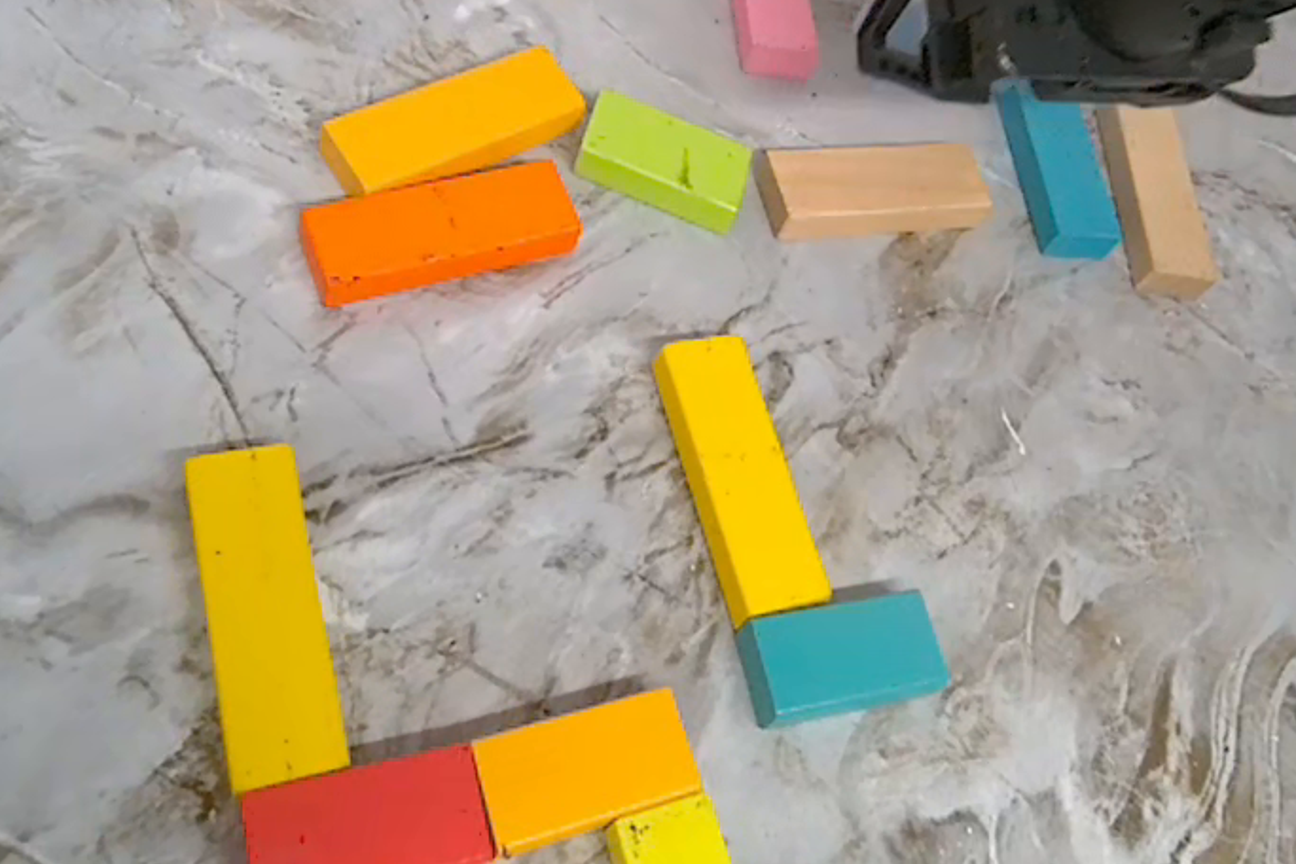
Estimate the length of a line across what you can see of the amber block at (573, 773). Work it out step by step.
Physical span ≈ 5.8 cm
Opposite edges: (487, 802), (687, 736)
Span in pixels = sqrt((687 - 487)^2 + (802 - 736)^2) = 211 px
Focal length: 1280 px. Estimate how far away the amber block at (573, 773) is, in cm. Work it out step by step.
Distance from the camera = focal length * physical span / span in pixels = 1280 * 5.8 / 211 = 35.2 cm
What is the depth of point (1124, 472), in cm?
47.0
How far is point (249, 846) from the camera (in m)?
0.32
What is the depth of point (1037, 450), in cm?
46.4
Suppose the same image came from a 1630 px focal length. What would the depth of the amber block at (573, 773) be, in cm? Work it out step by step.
Distance from the camera = focal length * physical span / span in pixels = 1630 * 5.8 / 211 = 44.8 cm
